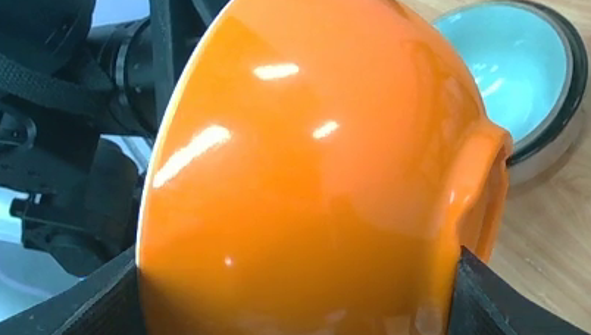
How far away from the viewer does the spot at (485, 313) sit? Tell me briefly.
Maybe 10.3 centimetres.
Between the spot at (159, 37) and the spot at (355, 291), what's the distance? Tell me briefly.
Looks like 14.2 centimetres.
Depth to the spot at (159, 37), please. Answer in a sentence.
The camera is 23.2 centimetres from the spot at (159, 37).
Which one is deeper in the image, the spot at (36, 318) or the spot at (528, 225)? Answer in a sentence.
It's the spot at (528, 225).
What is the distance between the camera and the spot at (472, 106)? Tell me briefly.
Roughly 14.2 centimetres.
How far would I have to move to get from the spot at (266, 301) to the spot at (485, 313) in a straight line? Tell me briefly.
Estimated: 4.2 centimetres.
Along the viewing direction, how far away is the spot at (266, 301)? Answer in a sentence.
The camera is 12.3 centimetres from the spot at (266, 301).
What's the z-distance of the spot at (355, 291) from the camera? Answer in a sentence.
Its depth is about 12.6 centimetres.
